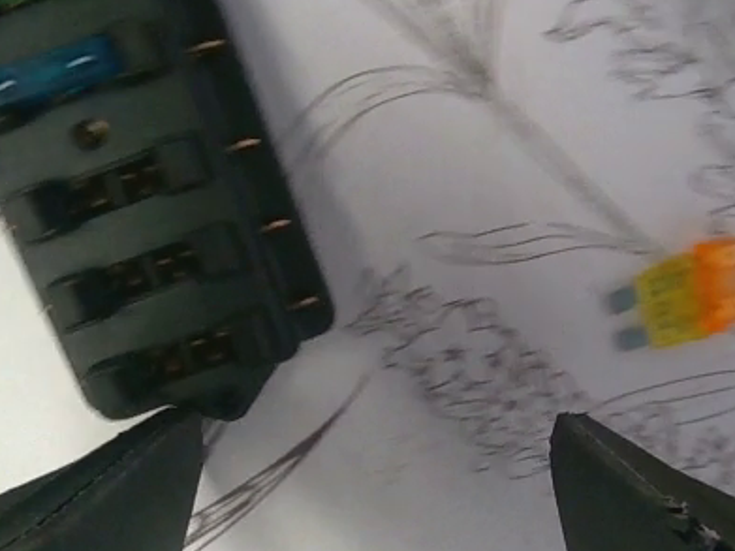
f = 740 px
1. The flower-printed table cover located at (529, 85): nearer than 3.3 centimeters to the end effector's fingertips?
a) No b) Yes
a
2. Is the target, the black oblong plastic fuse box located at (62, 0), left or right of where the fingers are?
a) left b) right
a
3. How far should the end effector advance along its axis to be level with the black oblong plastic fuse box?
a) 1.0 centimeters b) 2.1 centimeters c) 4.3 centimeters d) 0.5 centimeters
c
